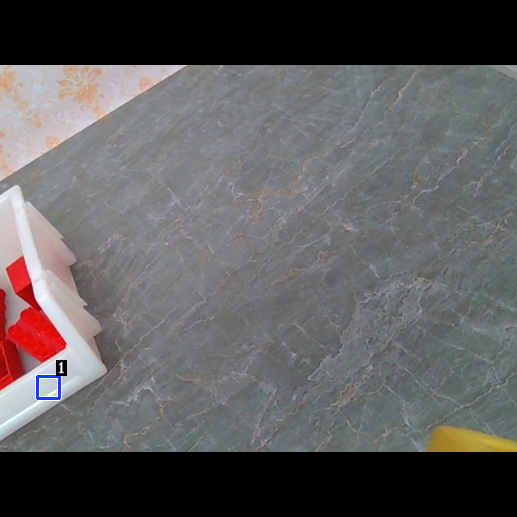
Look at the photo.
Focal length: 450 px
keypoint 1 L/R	left
